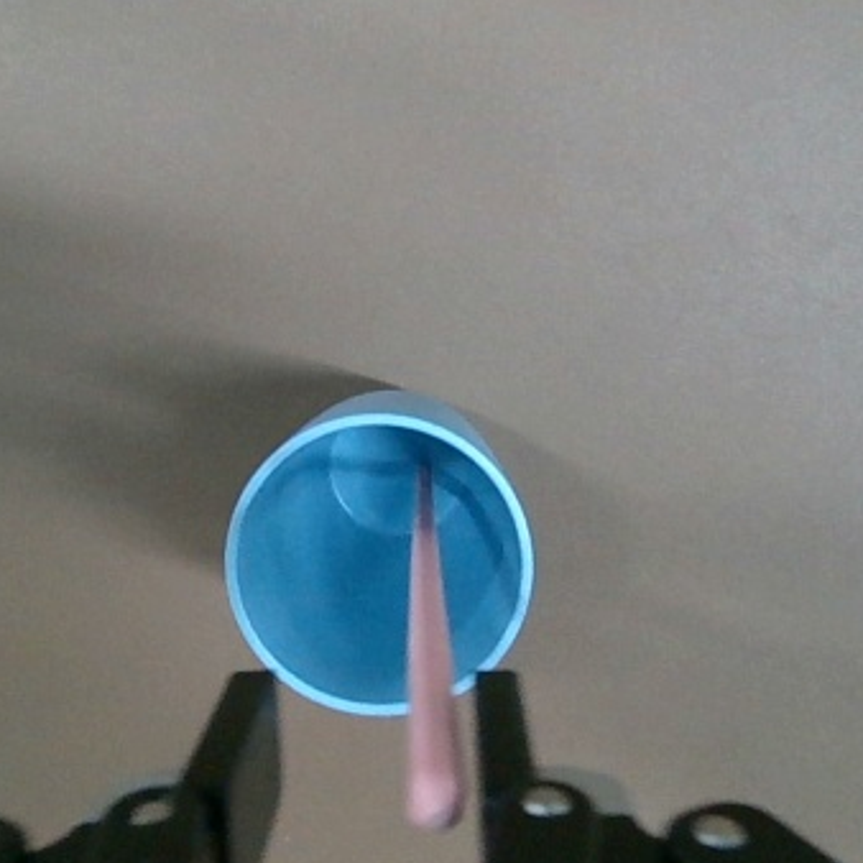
Horizontally, the cup at pixel (x=317, y=552) is offset from the gripper to the left.
Depth-wise, along the approach, the cup at pixel (x=317, y=552) lies in front of the fingers by 14.8 cm.
